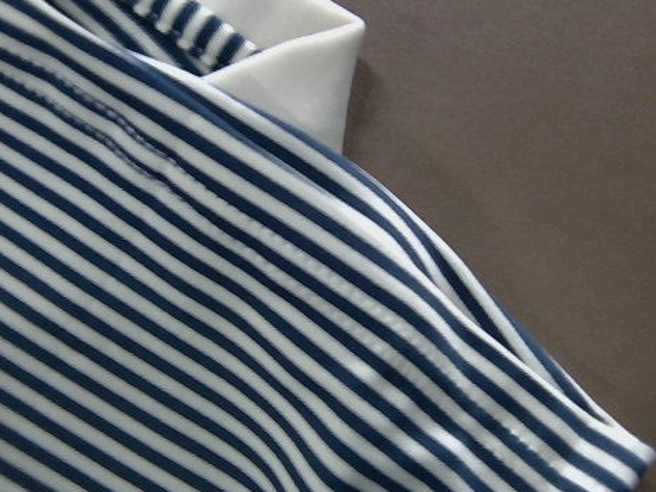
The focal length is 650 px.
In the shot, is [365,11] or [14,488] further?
[365,11]

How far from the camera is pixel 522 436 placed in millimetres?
152

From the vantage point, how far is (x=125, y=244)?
157mm

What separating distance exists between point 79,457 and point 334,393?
0.06 meters

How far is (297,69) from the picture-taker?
15.8cm

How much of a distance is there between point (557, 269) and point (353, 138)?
0.06 m

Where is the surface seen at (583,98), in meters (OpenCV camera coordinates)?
(0.064, -0.037, 0.167)

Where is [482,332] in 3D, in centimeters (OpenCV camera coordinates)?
(3.7, 2.1, 15.5)

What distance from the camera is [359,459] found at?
0.15 meters

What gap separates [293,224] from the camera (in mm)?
153

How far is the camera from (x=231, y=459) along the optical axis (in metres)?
0.15

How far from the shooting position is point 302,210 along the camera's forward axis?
15.3cm

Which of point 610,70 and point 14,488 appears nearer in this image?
point 14,488

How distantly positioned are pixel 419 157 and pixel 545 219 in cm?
3.5

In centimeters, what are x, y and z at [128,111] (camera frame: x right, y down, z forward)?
(-4.8, -3.3, 15.6)

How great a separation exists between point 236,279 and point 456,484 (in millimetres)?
70

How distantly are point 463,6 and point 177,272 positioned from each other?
9.9cm

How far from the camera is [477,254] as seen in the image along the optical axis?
0.16 m

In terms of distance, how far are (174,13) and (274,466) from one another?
0.11 metres

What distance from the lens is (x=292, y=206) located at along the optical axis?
0.501ft
